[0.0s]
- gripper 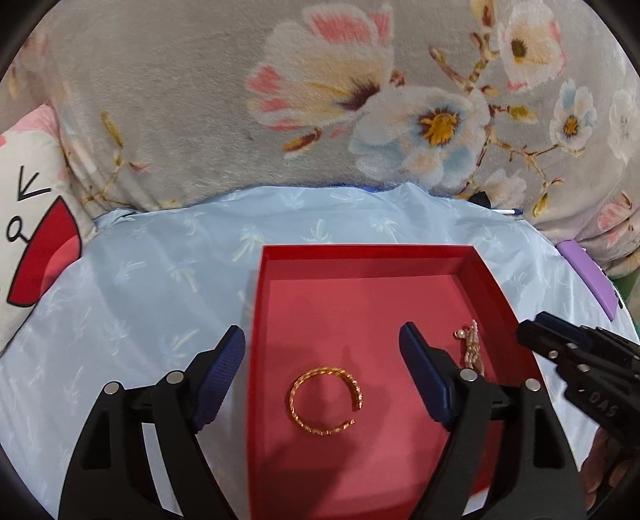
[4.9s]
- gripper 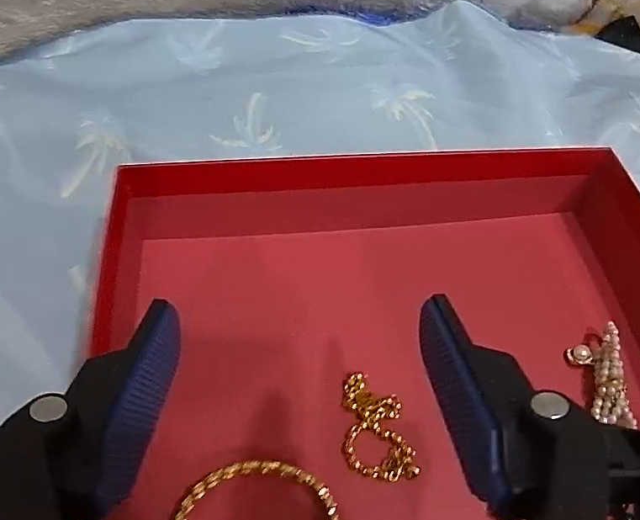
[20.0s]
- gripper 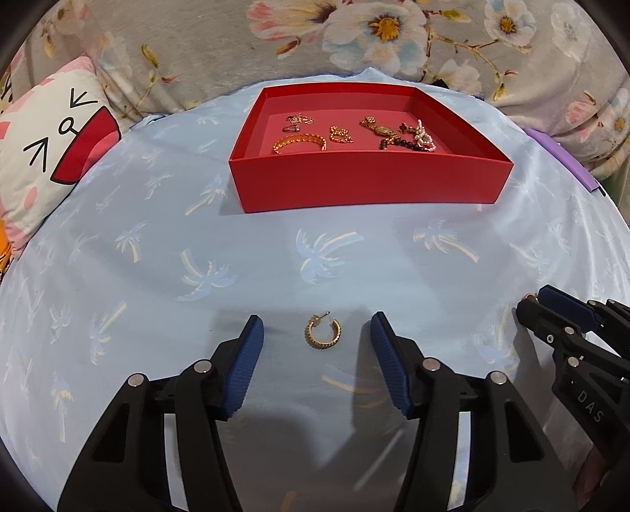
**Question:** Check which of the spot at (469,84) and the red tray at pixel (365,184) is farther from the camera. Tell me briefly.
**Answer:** The more distant is the spot at (469,84).

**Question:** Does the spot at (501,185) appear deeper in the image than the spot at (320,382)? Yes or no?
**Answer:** Yes

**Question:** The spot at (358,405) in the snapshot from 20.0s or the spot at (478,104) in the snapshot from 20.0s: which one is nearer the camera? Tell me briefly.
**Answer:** The spot at (358,405) in the snapshot from 20.0s sits closer.

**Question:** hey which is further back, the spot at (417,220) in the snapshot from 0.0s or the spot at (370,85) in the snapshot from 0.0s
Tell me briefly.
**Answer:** The spot at (417,220) in the snapshot from 0.0s sits farther back.

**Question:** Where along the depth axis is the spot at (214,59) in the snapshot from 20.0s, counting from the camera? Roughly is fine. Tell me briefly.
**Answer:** Approximately 0.33 meters.

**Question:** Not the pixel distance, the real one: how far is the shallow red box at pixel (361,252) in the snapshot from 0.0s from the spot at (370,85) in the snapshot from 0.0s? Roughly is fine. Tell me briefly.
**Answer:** Roughly 0.21 meters in a straight line.

